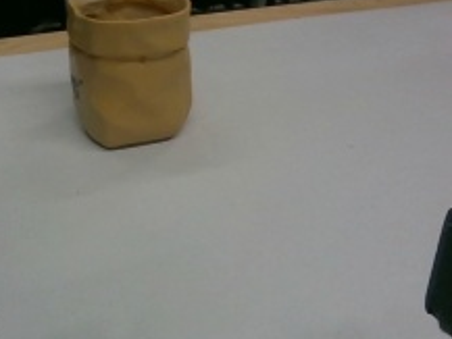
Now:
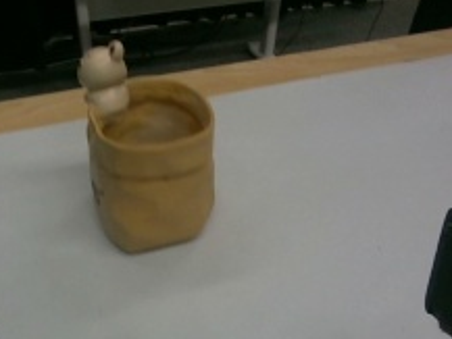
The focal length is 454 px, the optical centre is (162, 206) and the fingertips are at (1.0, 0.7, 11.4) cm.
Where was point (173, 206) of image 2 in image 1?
[151, 94]
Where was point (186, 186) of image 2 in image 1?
[163, 71]
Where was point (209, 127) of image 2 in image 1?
[184, 10]
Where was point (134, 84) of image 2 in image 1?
out of view
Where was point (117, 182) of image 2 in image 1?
[94, 63]
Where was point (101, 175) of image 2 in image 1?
[79, 63]
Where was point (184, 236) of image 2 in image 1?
[162, 134]
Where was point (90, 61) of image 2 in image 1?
out of view
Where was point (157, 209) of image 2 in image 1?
[134, 93]
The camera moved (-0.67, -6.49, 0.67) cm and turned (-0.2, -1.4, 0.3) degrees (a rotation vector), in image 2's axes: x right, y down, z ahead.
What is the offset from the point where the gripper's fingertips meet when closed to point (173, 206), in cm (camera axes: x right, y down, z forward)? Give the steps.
Match in image 1: (151, 94)
Lens distortion: small
With the camera's turn undone = (151, 94) rotated by (0.2, 1.4, -0.3) degrees = (161, 92)
Disparity in y = 92 − 206 = -114 px
Pixels from centre = 92 − 206 = -114 px
Depth = (focal length × move down − pixels from centre × move ahead) ÷ disparity = (454 × (-6.49) − (-114) × 0.67) ÷ (-114) = (-2946.46 − (-76.38)) ÷ (-114) = -2870.08 ÷ (-114) = 25.2 cm
Right of the camera = (x − centre x) × depth ÷ focal length = (173 − 162) × 25.2 ÷ 454 = 0.6 cm
Down from the camera = (y − centre y) × depth ÷ focal length = (206 − 206) × 25.2 ÷ 454 = 0.0 cm
From the fingertips = (right, down, depth) − fingertips = (0.6, 0.0, 25.2) − (1.0, 0.7, 11.4) = (-0.4, -0.7, 13.8) cm
Would closing now pinch that exact spot? no
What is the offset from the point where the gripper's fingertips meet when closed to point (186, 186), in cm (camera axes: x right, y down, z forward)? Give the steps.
Match in image 1: (163, 71)
Lens distortion: small
With the camera's turn undone = (163, 71) rotated by (0.2, 1.4, -0.3) degrees = (173, 69)
Disparity in y = 69 − 186 = -117 px
Pixels from centre = 69 − 206 = -137 px
Depth = (focal length × move down − pixels from centre × move ahead) ÷ disparity = (454 × (-6.49) − (-137) × 0.67) ÷ (-117) = (-2946.46 − (-91.79)) ÷ (-117) = -2854.67 ÷ (-117) = 24.4 cm
Right of the camera = (x − centre x) × depth ÷ focal length = (186 − 162) × 24.4 ÷ 454 = 1.3 cm
Down from the camera = (y − centre y) × depth ÷ focal length = (186 − 206) × 24.4 ÷ 454 = -1.1 cm
From the fingertips = (right, down, depth) − fingertips = (1.3, -1.1, 24.4) − (1.0, 0.7, 11.4) = (0.3, -1.8, 13.0) cm
Would closing now pinch that exact spot? no
